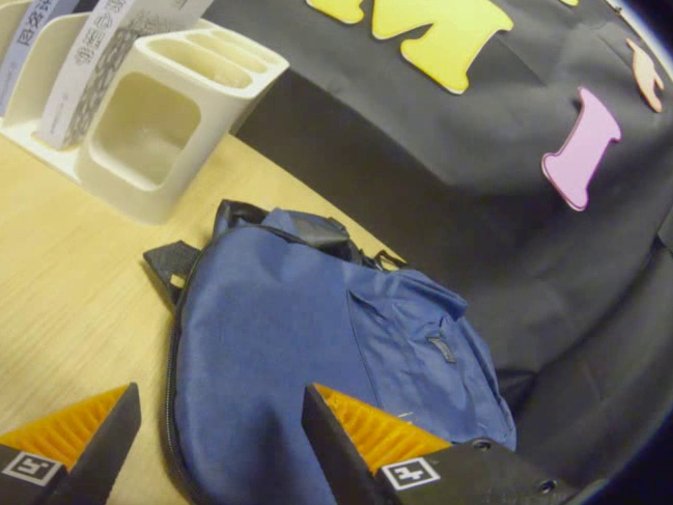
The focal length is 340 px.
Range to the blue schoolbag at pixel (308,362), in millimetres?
225 millimetres

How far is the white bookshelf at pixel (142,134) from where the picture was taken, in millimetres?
244 millimetres

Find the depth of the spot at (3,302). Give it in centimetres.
13.3 centimetres

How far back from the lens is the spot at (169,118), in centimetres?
23.7 centimetres

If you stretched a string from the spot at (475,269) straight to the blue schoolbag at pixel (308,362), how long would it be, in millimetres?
626 millimetres

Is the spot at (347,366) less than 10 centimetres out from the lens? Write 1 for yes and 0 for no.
0

